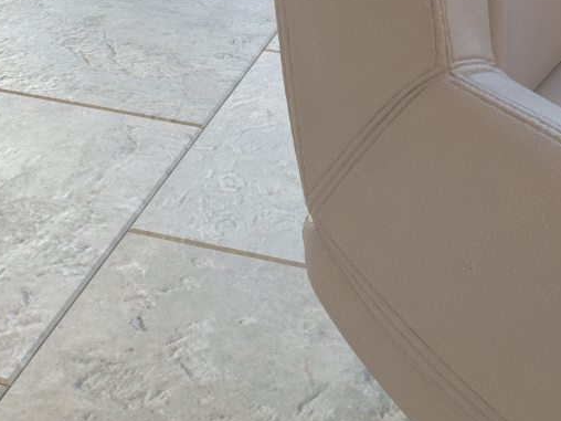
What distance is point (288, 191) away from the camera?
1528mm

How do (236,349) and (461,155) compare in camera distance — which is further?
(236,349)

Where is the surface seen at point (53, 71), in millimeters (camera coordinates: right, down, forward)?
(-429, -259, 1856)

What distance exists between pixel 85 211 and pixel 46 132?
264 millimetres

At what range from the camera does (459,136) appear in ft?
2.12

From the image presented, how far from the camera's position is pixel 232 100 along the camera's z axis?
1.79 m

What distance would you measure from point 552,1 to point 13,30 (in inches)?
53.1

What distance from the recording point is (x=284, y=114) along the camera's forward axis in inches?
69.1

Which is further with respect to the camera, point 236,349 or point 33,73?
point 33,73

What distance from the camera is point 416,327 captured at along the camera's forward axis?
688mm

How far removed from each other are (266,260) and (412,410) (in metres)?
0.69

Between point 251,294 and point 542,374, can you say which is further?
point 251,294

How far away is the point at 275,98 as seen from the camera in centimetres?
180

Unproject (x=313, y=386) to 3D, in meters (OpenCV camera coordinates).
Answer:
(0.04, 0.21, 1.15)

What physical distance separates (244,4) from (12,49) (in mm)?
533

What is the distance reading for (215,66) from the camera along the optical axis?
1.91m

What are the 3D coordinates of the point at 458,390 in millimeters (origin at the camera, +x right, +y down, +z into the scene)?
(124, 125, 663)

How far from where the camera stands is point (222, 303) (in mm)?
1275

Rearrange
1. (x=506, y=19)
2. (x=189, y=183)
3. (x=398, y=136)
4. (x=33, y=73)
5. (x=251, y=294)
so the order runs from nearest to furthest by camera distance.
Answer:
1. (x=398, y=136)
2. (x=506, y=19)
3. (x=251, y=294)
4. (x=189, y=183)
5. (x=33, y=73)

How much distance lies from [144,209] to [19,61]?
0.58 meters

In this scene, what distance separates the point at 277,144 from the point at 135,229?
0.35 m

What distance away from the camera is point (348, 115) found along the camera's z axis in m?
0.73

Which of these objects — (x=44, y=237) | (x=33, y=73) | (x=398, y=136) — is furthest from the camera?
(x=33, y=73)
